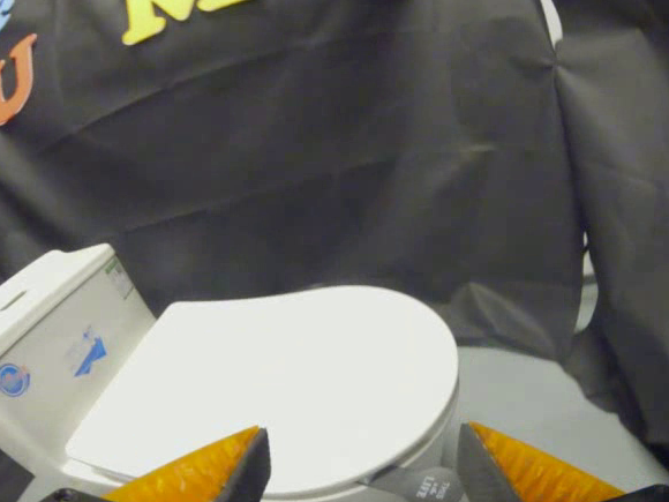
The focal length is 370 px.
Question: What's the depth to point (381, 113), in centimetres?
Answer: ~87.3 centimeters

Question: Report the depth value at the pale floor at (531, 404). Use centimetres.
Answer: ~76.6 centimeters

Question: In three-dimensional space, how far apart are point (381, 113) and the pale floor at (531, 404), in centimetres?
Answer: ~92.7 centimeters

